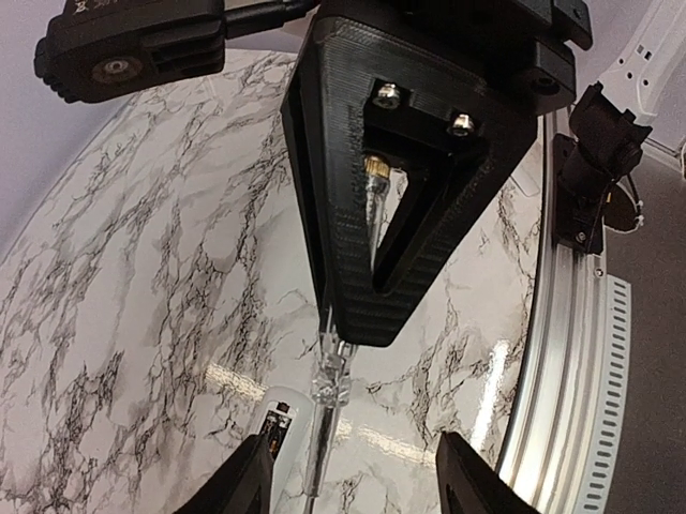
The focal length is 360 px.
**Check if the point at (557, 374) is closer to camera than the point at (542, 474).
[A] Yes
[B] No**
[B] No

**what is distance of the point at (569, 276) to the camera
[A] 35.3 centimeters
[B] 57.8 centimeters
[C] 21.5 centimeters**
[A] 35.3 centimeters

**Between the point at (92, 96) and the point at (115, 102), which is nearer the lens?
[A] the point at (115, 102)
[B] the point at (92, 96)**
[B] the point at (92, 96)

